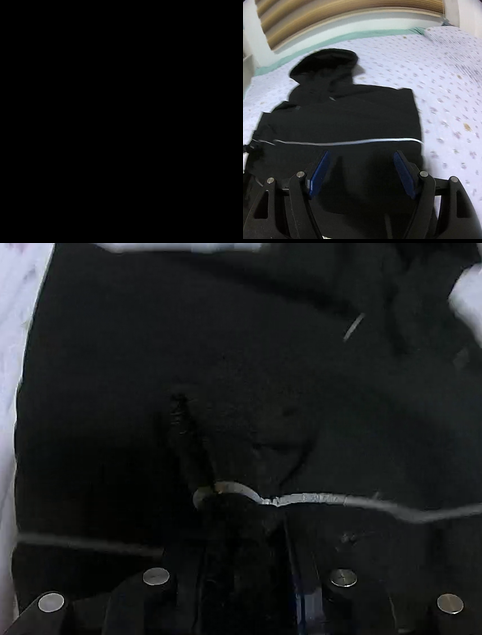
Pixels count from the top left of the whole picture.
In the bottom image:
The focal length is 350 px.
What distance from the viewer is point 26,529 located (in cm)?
11.4

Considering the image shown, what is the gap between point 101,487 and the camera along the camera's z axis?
0.13 m

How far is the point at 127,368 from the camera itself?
0.15m

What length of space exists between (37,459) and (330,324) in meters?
0.18

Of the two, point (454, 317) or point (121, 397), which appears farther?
point (454, 317)

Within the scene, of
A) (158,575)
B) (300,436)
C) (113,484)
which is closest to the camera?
(158,575)

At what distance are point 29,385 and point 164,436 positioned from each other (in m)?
0.07

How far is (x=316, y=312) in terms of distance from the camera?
0.665 feet

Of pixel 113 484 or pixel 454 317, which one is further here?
pixel 454 317

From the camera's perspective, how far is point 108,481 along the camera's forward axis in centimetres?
13.2

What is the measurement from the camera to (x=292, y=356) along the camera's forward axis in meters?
0.19

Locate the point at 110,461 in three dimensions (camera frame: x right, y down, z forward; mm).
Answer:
(-53, 10, 135)

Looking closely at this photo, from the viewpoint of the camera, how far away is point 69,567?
0.374 ft

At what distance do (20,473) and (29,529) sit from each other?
0.02m

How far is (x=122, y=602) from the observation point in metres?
0.07

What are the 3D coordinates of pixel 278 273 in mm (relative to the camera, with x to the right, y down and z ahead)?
(23, -104, 201)

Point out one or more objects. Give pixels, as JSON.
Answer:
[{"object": "black hooded garment", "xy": [318, 382]}]

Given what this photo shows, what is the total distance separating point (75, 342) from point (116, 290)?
3.8 centimetres
